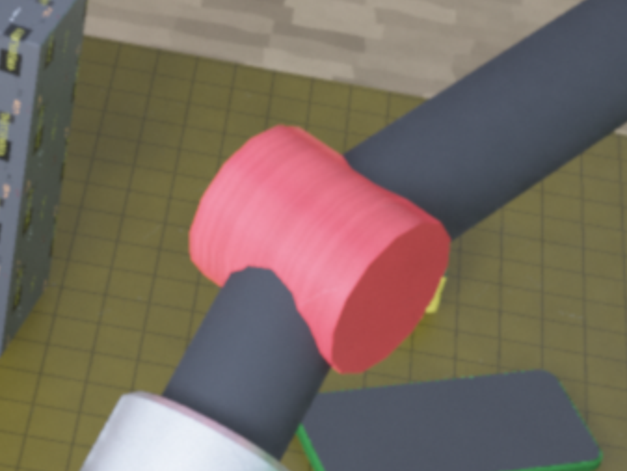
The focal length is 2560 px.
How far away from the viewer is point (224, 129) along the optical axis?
1.565 meters

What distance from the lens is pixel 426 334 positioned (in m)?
1.444

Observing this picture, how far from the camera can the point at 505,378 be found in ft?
4.634

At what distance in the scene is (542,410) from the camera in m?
1.397

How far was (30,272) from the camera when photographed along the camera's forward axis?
137.0cm

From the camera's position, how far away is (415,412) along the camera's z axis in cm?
137.7

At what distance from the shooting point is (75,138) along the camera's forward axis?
1532mm

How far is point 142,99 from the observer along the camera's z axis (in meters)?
1.575

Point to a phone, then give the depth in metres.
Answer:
(445, 436), 1.366 metres
